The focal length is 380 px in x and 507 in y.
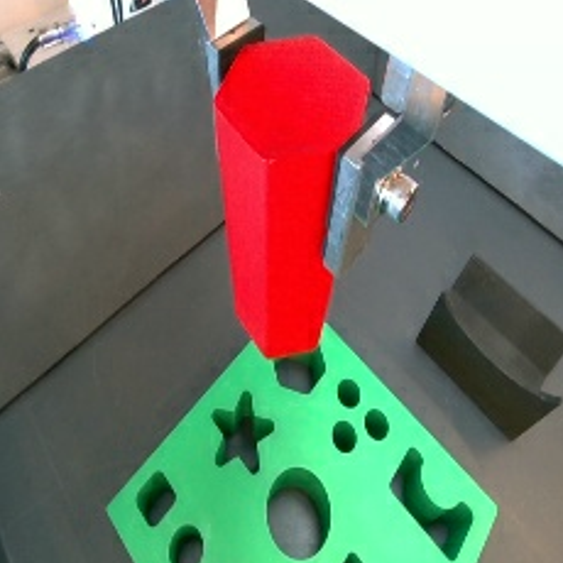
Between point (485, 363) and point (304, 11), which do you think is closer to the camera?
point (485, 363)

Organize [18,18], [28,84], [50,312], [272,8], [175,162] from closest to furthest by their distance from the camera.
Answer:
[28,84]
[50,312]
[175,162]
[272,8]
[18,18]

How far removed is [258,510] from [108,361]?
20.8 centimetres

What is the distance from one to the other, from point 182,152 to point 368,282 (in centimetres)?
25.2

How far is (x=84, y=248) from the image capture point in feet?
1.272

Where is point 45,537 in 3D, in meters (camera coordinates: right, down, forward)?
(-0.209, 0.170, 0.329)

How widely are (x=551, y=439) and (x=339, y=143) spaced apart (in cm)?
42.1

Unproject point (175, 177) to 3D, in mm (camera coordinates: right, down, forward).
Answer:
(-123, -90, 436)

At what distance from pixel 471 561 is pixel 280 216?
0.962 feet

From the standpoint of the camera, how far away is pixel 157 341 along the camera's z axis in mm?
422

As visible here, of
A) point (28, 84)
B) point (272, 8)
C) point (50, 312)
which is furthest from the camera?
point (272, 8)

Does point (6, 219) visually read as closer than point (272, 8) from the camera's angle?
Yes

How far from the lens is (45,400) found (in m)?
0.382

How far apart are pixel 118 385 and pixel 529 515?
1.352 ft

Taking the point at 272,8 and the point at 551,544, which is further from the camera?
the point at 272,8

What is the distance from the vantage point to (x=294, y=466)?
325mm

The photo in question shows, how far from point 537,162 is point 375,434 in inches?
15.96

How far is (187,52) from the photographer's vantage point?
1.360 feet

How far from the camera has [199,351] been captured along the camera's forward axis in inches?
16.56

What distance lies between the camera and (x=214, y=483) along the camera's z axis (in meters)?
0.313

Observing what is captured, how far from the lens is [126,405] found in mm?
387

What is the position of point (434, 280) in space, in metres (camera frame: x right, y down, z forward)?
(0.190, -0.001, 0.487)

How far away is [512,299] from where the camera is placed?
438mm
